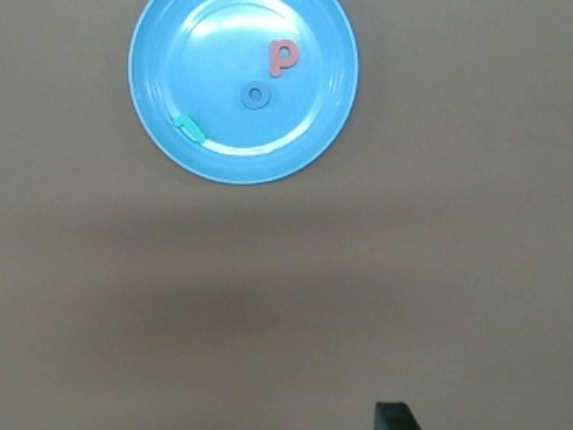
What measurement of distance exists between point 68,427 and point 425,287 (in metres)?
0.38

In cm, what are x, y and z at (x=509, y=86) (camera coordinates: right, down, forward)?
(19.8, -11.5, 58.1)

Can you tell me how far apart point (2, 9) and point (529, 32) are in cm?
46.7

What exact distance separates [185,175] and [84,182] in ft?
0.31

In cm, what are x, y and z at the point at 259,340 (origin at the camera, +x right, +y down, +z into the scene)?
(-2.7, 11.9, 62.0)

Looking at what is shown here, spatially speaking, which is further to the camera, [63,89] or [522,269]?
[522,269]

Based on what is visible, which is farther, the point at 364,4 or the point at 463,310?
the point at 463,310

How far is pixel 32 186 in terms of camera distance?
0.58 metres

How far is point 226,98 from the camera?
0.56 meters

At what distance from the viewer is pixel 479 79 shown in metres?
0.58

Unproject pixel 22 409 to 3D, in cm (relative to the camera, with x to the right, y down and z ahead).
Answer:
(-26.4, 19.4, 62.5)

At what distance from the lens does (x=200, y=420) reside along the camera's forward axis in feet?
2.09

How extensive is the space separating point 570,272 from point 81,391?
482 millimetres

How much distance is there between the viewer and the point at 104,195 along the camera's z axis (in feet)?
1.91

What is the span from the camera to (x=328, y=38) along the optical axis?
0.55 meters

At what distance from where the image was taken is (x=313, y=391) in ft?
2.08

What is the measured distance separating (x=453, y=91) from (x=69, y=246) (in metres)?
0.38

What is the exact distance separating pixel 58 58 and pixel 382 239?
1.115ft

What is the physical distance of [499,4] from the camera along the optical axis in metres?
0.56

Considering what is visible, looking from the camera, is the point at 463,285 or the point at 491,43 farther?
the point at 463,285

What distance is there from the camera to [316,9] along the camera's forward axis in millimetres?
539
